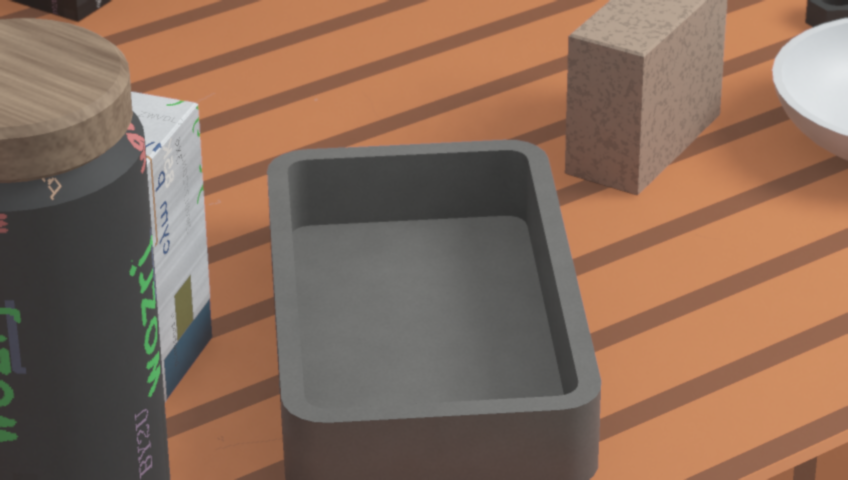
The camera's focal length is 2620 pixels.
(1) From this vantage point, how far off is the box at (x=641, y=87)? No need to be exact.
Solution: 84 cm
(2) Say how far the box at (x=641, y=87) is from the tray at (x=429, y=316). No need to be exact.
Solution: 11 cm
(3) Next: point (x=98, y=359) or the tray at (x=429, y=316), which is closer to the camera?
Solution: point (x=98, y=359)
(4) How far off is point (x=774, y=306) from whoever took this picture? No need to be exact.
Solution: 81 cm
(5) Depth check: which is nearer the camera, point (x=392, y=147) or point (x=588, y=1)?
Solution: point (x=392, y=147)
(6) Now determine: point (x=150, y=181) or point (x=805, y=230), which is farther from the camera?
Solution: point (x=805, y=230)
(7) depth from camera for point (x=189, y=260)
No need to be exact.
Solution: 77 cm
